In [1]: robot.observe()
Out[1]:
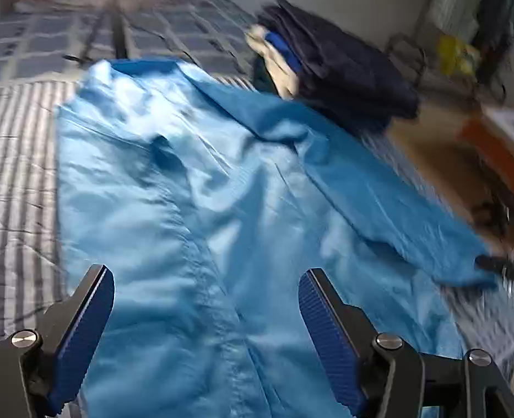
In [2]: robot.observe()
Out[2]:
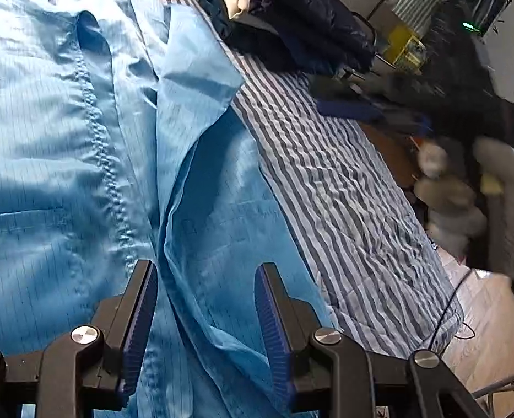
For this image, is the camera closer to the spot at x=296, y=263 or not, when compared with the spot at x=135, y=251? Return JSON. {"estimate": false}
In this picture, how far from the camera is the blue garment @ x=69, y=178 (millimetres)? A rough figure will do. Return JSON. {"estimate_mm": 214}
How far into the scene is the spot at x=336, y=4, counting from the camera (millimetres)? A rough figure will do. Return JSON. {"estimate_mm": 579}
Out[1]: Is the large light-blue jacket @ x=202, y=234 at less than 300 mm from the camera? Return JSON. {"estimate": false}
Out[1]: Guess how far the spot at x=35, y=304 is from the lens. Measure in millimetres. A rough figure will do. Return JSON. {"estimate_mm": 273}
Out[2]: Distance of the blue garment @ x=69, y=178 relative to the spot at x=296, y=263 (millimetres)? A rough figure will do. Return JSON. {"estimate_mm": 198}
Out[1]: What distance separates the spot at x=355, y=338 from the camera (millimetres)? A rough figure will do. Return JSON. {"estimate_mm": 84}
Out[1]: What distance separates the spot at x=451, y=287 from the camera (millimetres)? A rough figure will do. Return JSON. {"estimate_mm": 462}
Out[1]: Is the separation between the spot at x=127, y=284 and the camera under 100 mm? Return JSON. {"estimate": false}
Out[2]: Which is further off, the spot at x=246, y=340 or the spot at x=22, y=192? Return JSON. {"estimate": "spot at x=246, y=340"}
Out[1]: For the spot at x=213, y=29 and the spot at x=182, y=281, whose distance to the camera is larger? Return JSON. {"estimate": "spot at x=213, y=29"}
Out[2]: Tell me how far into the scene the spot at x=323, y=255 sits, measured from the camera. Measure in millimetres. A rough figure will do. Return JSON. {"estimate_mm": 358}
